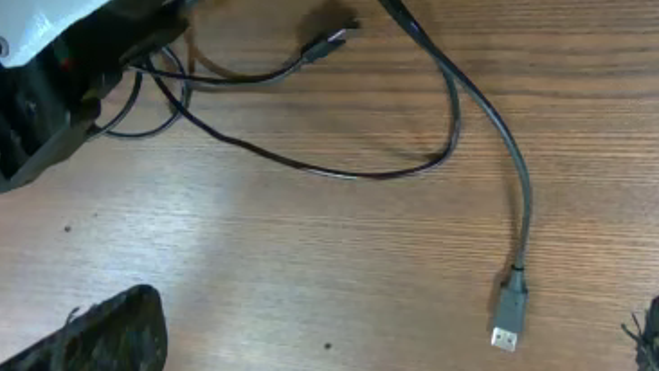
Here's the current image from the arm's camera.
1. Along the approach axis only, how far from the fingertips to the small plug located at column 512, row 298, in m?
0.158 metres
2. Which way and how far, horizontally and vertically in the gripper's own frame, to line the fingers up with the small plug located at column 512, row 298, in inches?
right: 2.0 inches and down: 5.5 inches
